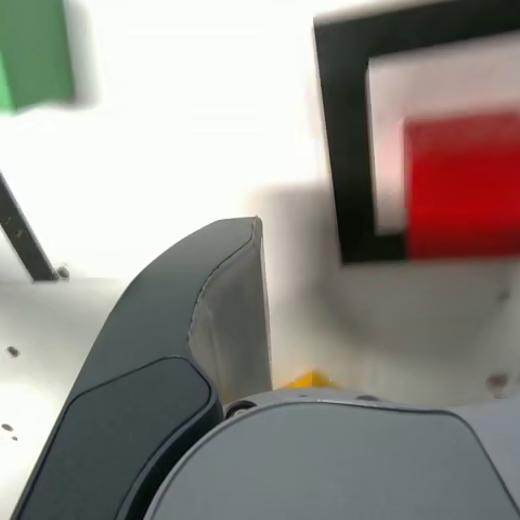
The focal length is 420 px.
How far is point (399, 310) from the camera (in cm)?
21.2
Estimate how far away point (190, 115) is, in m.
0.181
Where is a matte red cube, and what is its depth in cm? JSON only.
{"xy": [478, 170], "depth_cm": 13.0}
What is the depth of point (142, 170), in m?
0.201
